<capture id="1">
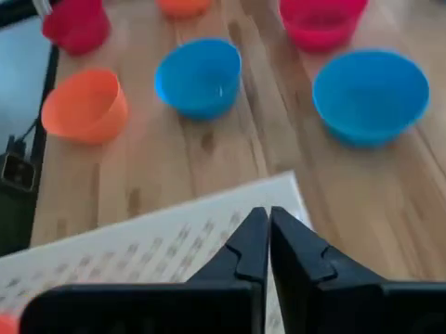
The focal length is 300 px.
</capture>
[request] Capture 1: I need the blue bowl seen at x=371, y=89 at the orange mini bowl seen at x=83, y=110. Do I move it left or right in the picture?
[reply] Left
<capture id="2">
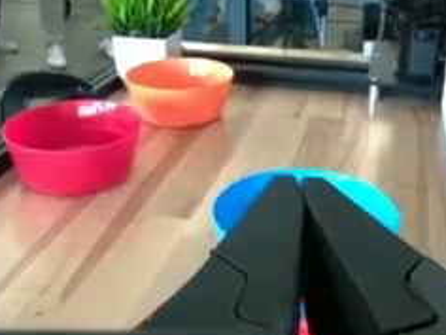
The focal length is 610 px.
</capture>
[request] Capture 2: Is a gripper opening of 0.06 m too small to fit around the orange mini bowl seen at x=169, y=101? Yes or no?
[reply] Yes
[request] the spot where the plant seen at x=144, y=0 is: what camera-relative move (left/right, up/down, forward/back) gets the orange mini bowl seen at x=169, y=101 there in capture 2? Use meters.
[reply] Left: 0.042 m, then up: 0.121 m, then forward: 0.094 m
